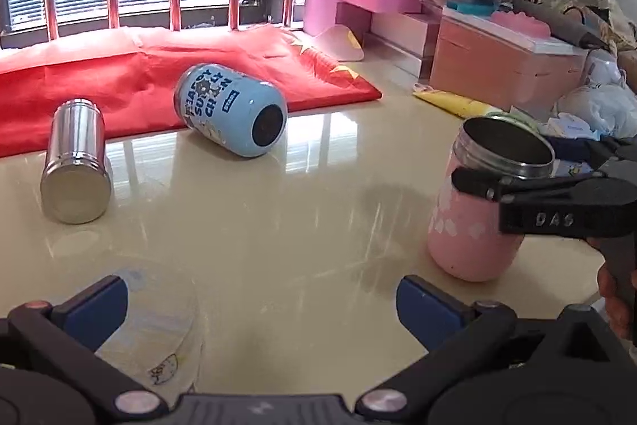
Looking from the camera, on which side of the blue cup at (241, 112) would you fail to find the pink cup at (467, 245), left or right?
Options: right | left
left
If y increases upward from the bottom of the image, is the y of the blue cup at (241, 112) minus the y of the pink cup at (467, 245) negative or positive?
Options: positive | negative
positive
Suppose the pink cup at (467, 245) is rotated so it points at the blue cup at (241, 112). Does it then point left or right in the camera's view?
Options: left | right
left
Suppose we store range-from-camera for the pink cup at (467, 245) and the blue cup at (241, 112). Which gets the minimum of the two ranges, the pink cup at (467, 245) or the blue cup at (241, 112)?
Options: the pink cup | the blue cup
the pink cup
Before grasping, the arm should get the red cloth at (2, 107) into the image centre. Should the camera yaw left or right?
Options: right | left
left
